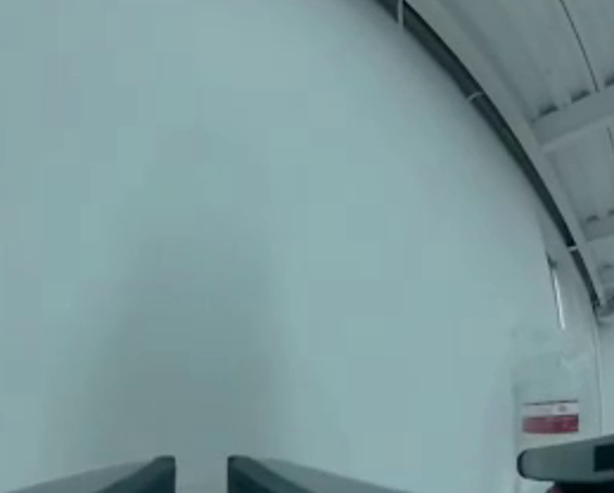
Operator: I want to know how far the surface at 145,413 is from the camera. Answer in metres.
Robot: 0.331 m from the camera.
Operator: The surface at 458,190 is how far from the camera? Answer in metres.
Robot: Roughly 1.251 m.
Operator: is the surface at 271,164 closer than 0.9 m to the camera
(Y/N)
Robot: Y
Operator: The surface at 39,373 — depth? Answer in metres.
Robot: About 0.264 m.
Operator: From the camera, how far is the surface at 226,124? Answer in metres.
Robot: That's 0.560 m.
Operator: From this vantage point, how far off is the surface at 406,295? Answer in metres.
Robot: Close to 0.794 m.
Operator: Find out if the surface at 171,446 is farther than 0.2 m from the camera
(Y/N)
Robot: Y
